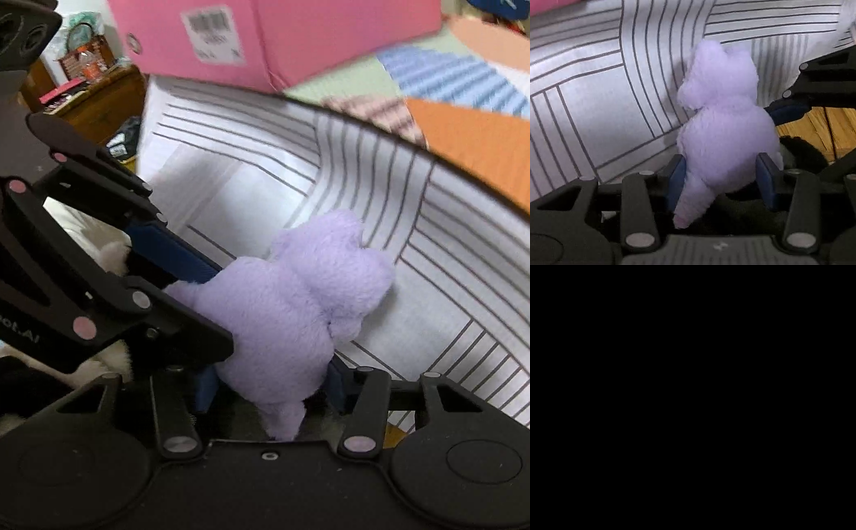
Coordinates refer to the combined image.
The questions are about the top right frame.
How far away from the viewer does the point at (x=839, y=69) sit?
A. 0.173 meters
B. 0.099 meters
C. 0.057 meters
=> A
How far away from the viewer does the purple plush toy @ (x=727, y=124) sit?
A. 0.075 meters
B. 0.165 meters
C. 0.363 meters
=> B
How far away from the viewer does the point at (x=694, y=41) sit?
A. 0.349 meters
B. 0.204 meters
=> B
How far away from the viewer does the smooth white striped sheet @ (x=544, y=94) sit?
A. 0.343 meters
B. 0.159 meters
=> B
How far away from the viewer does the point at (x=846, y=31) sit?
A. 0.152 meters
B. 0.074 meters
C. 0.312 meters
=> C
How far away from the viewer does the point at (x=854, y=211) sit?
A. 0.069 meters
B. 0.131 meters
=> A
